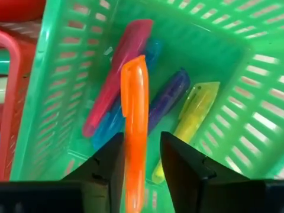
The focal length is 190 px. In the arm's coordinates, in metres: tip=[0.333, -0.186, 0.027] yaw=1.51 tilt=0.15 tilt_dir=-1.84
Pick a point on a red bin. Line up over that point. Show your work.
Red bin: pixel (7, 127)
Spot straight below the gripper: (145, 138)
Error right in the image ~ -0.062 m
Error up in the image ~ 0.015 m
Image right, in the arm's axes = (cos(yaw), sin(yaw)) = (cos(1.51), sin(1.51)) = (0.061, 0.998)
Image up, in the arm's axes = (-sin(yaw), cos(yaw)) = (-0.998, 0.061)
Move = error right * image right + error up * image up = -0.062 * (0.061, 0.998) + 0.015 * (-0.998, 0.061) = (-0.019, -0.061) m
Target = tip + move = (0.333, -0.186) + (-0.019, -0.061) = (0.314, -0.247) m
Distance to move = sqrt((-0.019)**2 + (-0.061)**2) = 0.064 m
Already lined up (within 0.02 m)? 0.064 >= 0.02, so no
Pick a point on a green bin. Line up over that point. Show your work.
Green bin: pixel (232, 54)
Spot straight below the gripper: (145, 138)
Error right in the image ~ 0.050 m
Error up in the image ~ 0.046 m
Image right, in the arm's axes = (cos(yaw), sin(yaw)) = (cos(1.51), sin(1.51)) = (0.061, 0.998)
Image up, in the arm's axes = (-sin(yaw), cos(yaw)) = (-0.998, 0.061)
Move = error right * image right + error up * image up = 0.050 * (0.061, 0.998) + 0.046 * (-0.998, 0.061) = (-0.043, 0.053) m
Target = tip + move = (0.333, -0.186) + (-0.043, 0.053) = (0.290, -0.133) m
Distance to move = sqrt((-0.043)**2 + 0.053**2) = 0.068 m
Already lined up (within 0.02 m)? 0.068 >= 0.02, so no
